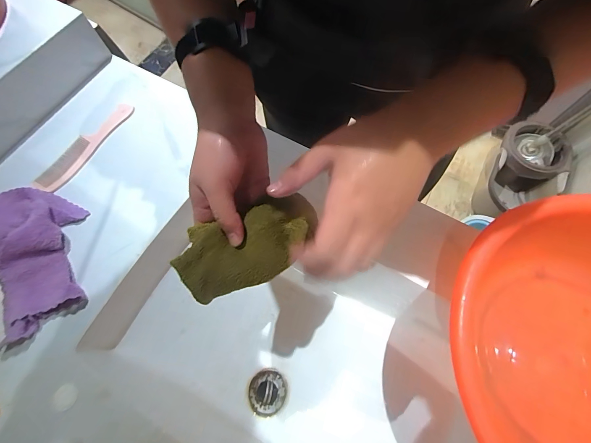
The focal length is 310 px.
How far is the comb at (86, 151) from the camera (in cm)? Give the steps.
Edge pixels: (42, 190), (128, 104)
True size ~ 21.7 cm
Size in the image = sqrt((128 - 42)**2 + (190 - 104)**2) = 122 px
Distance = focal length * true size / size in the image = 310 * 21.7 / 122 = 55.1 cm
